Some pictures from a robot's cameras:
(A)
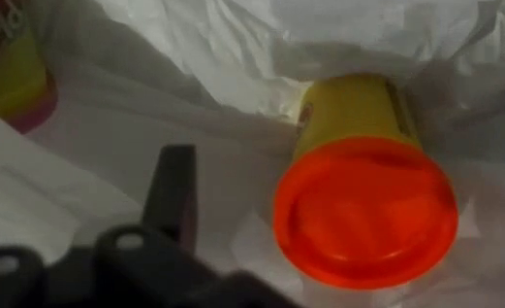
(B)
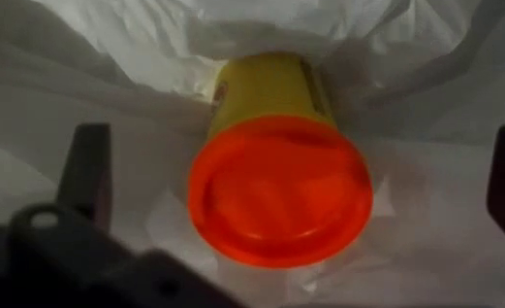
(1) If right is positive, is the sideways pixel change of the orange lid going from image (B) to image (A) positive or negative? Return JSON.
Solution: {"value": "positive"}
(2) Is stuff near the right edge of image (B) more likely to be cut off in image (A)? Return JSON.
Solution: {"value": "yes"}
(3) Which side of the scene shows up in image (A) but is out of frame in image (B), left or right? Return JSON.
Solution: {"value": "left"}
